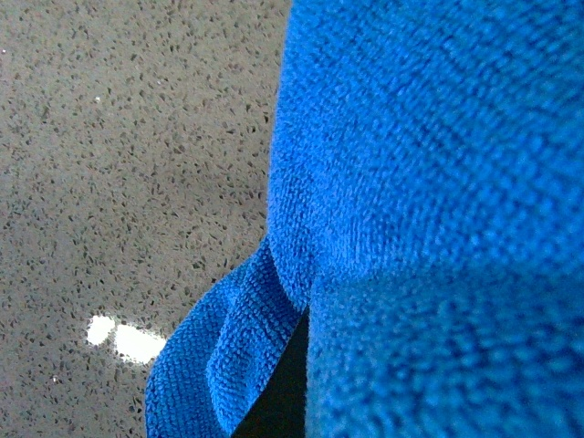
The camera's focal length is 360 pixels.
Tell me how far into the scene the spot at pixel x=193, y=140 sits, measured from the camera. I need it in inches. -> 5.3 inches
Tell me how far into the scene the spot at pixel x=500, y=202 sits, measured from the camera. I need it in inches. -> 2.5 inches
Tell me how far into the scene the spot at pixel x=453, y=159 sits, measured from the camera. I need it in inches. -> 2.7 inches
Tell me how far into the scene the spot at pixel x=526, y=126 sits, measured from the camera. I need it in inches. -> 2.5 inches
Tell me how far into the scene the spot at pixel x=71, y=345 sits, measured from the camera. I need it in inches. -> 6.2 inches
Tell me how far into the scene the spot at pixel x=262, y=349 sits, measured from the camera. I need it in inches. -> 3.7 inches
